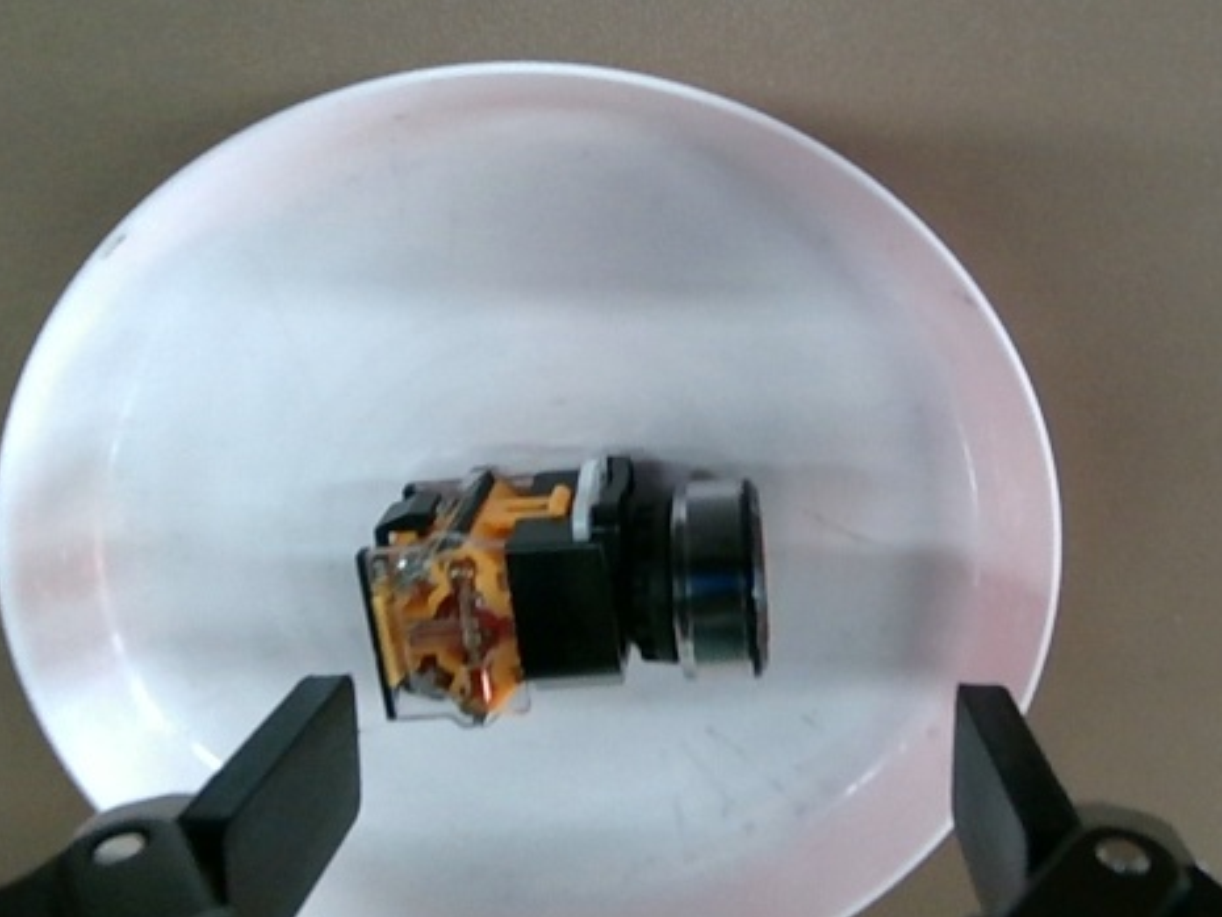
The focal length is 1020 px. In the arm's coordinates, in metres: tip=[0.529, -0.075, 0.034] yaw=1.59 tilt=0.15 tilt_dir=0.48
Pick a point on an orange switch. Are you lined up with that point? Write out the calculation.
Orange switch: at (555, 584)
Going straight down, the gripper lands at: (663, 663)
Offset right in the picture ≈ -0.018 m
Offset up in the picture ≈ 0.017 m
Picture right, in the arm's axes = (cos(yaw), sin(yaw)) = (cos(1.59), sin(1.59)) = (-0.019, 1.000)
Picture up, in the arm's axes = (-sin(yaw), cos(yaw)) = (-1.000, -0.019)
Move = offset right * picture right + offset up * picture up = -0.018 * (-0.019, 1.000) + 0.017 * (-1.000, -0.019) = (-0.017, -0.018) m
Goal = tip + move = (0.529, -0.075) + (-0.017, -0.018) = (0.512, -0.093) m
Distance to move = sqrt((-0.017)^2 + (-0.018)^2) = 0.025 m
Lined up (within 0.02 m)? 0.025 >= 0.02, so no
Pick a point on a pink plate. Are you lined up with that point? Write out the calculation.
Pink plate: at (413, 308)
Going straight down, the gripper lands at: (663, 663)
Offset right in the picture ≈ -0.042 m
Offset up in the picture ≈ 0.060 m
Picture right, in the arm's axes = (cos(yaw), sin(yaw)) = (cos(1.59), sin(1.59)) = (-0.019, 1.000)
Picture up, in the arm's axes = (-sin(yaw), cos(yaw)) = (-1.000, -0.019)
Move = offset right * picture right + offset up * picture up = -0.042 * (-0.019, 1.000) + 0.060 * (-1.000, -0.019) = (-0.059, -0.043) m
Goal = tip + move = (0.529, -0.075) + (-0.059, -0.043) = (0.470, -0.118) m
Distance to move = sqrt((-0.059)^2 + (-0.043)^2) = 0.073 m
Lined up (within 0.02 m)? 0.073 >= 0.02, so no
